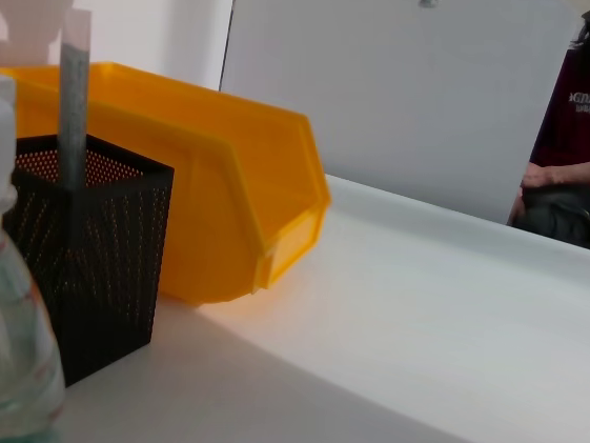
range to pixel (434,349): 443 mm
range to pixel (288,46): 810 mm
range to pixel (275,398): 352 mm
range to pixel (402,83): 782 mm
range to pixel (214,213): 393 mm
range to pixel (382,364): 409 mm
